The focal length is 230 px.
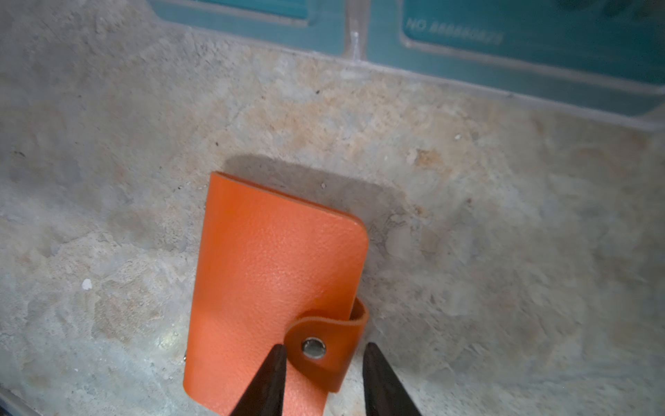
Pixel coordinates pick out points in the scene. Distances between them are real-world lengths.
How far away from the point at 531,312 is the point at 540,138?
0.060 m

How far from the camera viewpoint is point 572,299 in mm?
85

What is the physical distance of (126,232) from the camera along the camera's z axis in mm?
132

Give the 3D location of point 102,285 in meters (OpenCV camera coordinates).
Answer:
(-0.135, 0.035, 0.144)

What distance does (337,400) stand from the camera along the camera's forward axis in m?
0.116

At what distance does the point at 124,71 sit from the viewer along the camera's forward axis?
4.55 inches

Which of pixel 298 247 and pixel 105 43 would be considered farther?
pixel 105 43

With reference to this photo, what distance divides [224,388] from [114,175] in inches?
4.74

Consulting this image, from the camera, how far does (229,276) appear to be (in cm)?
9.9

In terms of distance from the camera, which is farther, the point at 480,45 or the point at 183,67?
the point at 183,67

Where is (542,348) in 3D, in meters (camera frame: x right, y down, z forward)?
(0.086, 0.045, 0.090)

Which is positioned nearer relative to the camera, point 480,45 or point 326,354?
point 480,45

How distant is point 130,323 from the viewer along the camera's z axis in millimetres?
143

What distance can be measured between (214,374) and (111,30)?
0.535 feet

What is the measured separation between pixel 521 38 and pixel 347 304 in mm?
92

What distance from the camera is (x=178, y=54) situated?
0.107 m

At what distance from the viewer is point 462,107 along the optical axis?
0.084 m

